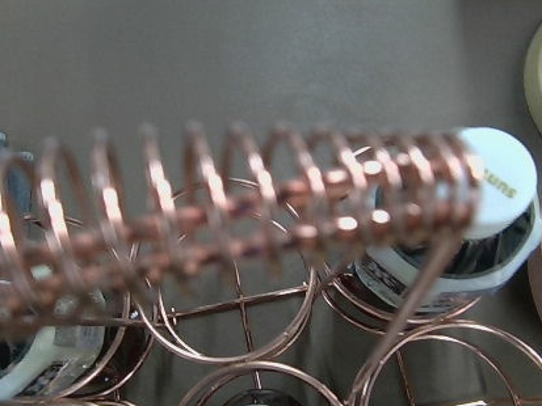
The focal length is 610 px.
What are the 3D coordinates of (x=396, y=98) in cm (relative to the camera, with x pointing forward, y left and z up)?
(42.2, -8.5, 7.1)

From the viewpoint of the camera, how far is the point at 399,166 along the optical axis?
0.295 ft

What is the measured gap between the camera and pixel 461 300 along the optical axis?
240mm

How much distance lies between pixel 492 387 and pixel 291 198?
0.318m

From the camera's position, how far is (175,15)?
1.465 feet

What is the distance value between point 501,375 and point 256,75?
9.81 inches

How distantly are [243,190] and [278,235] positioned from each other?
305 millimetres

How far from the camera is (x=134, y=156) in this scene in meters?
0.415

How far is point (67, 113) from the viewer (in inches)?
16.79

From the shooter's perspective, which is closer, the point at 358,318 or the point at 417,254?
the point at 417,254

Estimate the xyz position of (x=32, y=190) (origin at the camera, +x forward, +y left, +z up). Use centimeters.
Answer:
(40.8, 16.3, 0.9)

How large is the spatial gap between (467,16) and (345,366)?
257 mm

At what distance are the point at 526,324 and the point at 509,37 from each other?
0.197 metres

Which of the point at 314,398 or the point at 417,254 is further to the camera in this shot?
the point at 314,398

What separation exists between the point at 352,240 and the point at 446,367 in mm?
307

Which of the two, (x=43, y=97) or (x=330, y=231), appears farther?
(x=43, y=97)

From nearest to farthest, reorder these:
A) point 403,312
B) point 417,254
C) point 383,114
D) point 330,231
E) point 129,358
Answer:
1. point 330,231
2. point 403,312
3. point 417,254
4. point 129,358
5. point 383,114

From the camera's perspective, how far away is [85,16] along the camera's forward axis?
44.9 centimetres

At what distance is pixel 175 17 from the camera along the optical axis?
17.56 inches

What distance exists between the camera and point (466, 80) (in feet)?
1.391

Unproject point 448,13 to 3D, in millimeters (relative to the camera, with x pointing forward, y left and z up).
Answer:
(439, -123, 132)

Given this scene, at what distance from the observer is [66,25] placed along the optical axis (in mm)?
447

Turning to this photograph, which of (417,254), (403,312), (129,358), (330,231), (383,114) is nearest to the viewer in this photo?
(330,231)
